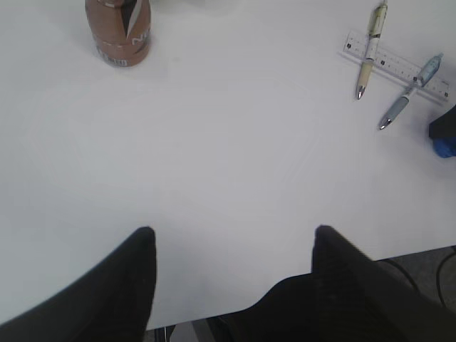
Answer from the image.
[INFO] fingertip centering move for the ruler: 0.219 m to the right, 0.019 m up
